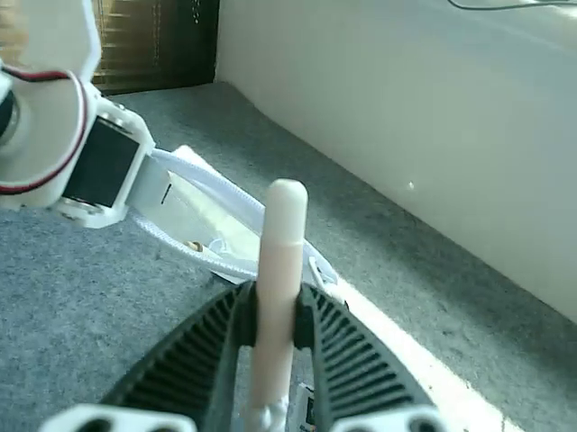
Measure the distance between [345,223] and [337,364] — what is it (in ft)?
1.364

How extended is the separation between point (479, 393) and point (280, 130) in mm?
472

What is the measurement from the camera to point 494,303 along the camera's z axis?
0.443m

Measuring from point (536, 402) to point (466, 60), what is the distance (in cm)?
34.0

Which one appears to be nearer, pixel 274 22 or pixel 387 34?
pixel 387 34

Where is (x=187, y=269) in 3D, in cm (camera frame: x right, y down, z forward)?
(-10.9, 5.2, 39.6)

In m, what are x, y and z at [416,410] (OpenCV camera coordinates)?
(0.022, 0.037, 0.077)

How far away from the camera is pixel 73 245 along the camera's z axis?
0.394 meters

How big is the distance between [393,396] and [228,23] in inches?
28.63

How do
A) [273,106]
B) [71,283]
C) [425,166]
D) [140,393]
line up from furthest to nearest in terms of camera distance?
[273,106] > [425,166] > [71,283] > [140,393]

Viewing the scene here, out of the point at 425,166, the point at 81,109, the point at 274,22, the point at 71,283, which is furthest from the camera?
the point at 274,22

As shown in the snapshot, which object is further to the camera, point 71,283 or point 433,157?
point 433,157

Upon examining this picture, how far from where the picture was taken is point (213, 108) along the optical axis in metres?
0.688

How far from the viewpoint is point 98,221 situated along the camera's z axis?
16.7 cm

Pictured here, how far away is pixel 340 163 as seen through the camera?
0.618m

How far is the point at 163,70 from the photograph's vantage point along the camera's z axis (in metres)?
0.731

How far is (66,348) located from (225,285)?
0.448 ft

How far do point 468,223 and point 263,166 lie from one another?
0.279 m

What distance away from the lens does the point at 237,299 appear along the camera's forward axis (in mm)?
118

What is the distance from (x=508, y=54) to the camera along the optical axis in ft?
1.323

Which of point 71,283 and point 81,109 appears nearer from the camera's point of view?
point 81,109

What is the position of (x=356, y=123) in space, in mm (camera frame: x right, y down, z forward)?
(81, -131, 571)

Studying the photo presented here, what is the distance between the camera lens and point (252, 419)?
13.3cm
